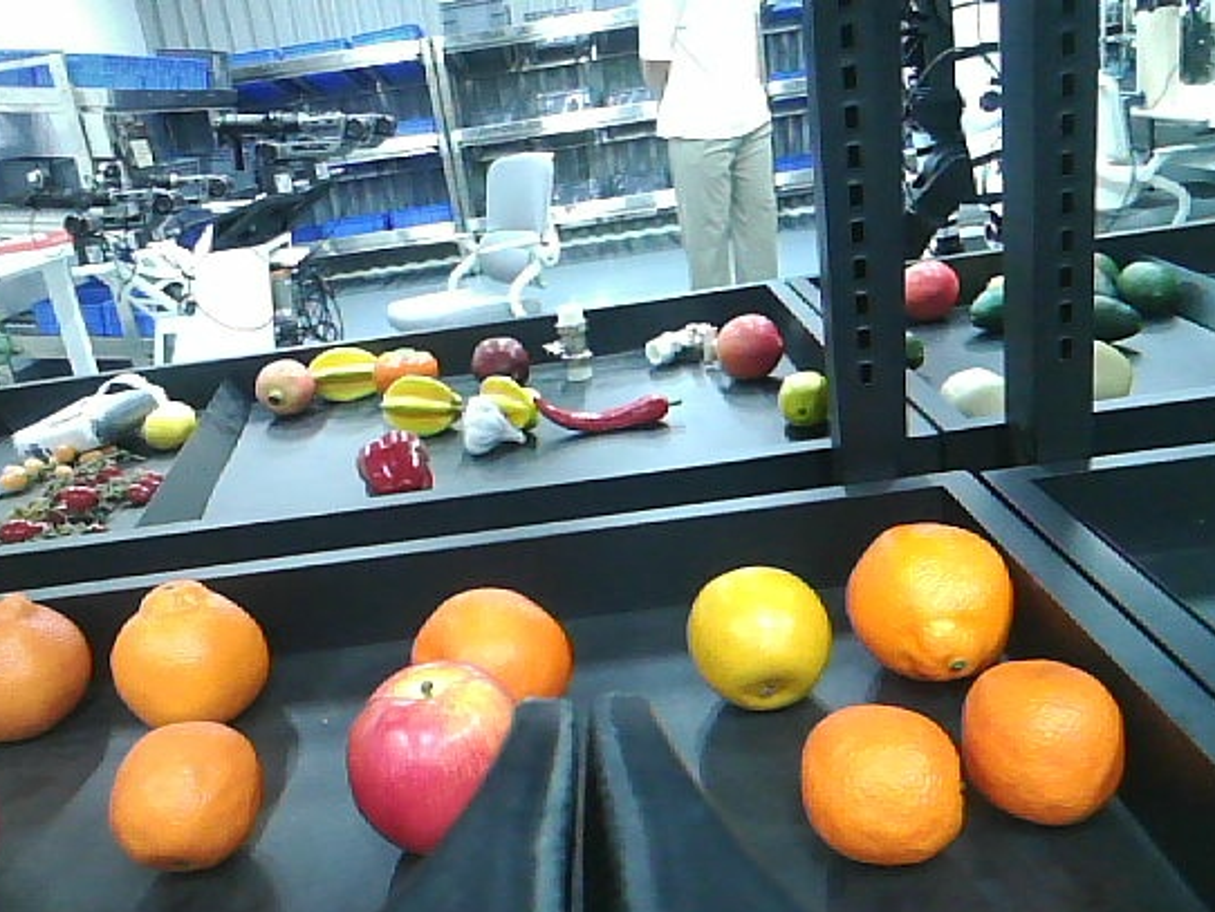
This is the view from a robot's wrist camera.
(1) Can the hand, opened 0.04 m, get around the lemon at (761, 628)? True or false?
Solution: False
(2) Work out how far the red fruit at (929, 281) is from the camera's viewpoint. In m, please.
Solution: 1.457 m
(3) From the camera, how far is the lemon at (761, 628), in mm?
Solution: 629 mm
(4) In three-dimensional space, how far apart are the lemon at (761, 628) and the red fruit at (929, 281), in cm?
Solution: 97.4 cm
